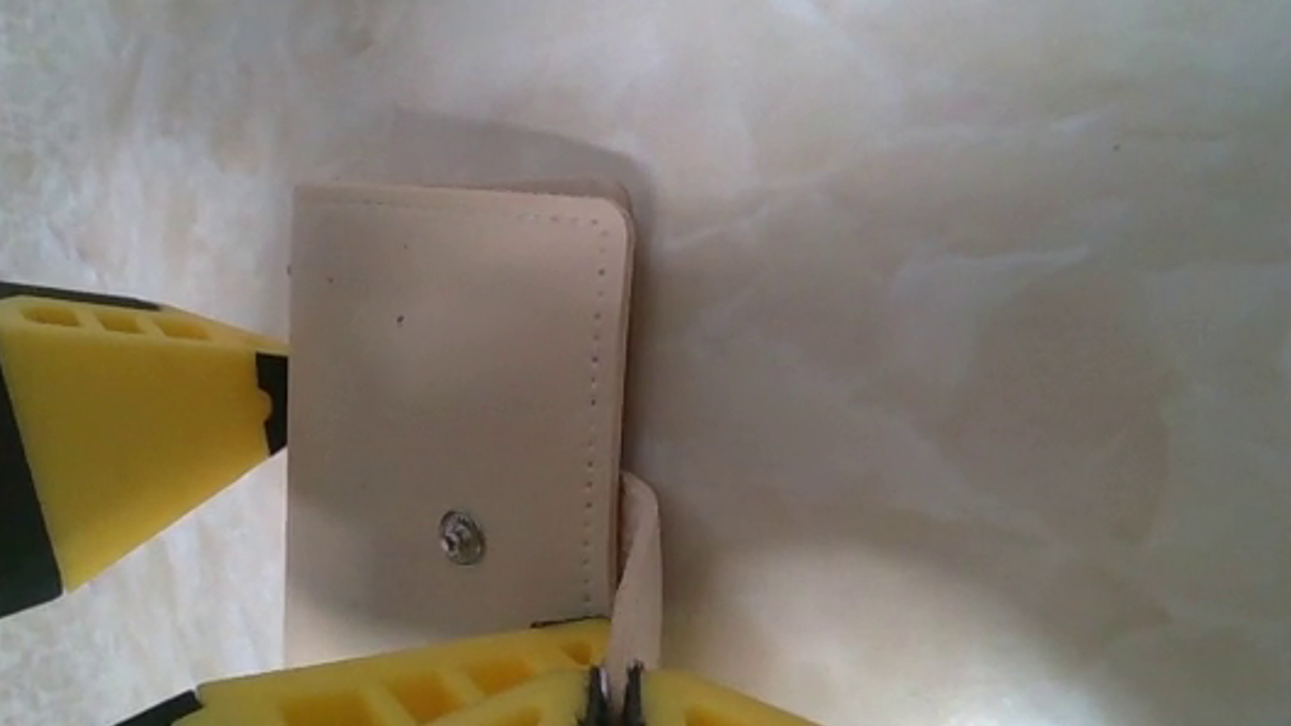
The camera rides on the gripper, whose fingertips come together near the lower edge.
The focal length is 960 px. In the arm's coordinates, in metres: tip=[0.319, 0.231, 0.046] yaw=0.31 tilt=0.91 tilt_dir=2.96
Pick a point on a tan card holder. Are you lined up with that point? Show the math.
Tan card holder: pixel (456, 310)
Going straight down, the gripper lands at: (829, 632)
Offset right in the image ≈ -0.056 m
Offset up in the image ≈ 0.038 m
Image right, in the arm's axes = (cos(yaw), sin(yaw)) = (cos(0.31), sin(0.31)) = (0.952, 0.305)
Image up, in the arm's axes = (-sin(yaw), cos(yaw)) = (-0.305, 0.952)
Move = offset right · image right + offset up · image up = -0.056 · (0.952, 0.305) + 0.038 · (-0.305, 0.952) = (-0.065, 0.019) m
New position = tip + move = (0.319, 0.231) + (-0.065, 0.019) = (0.254, 0.250) m
Distance to move = √((-0.065)² + 0.019²) = 0.068 m
Lined up (within 0.02 m)? 0.068 ≥ 0.02, so no
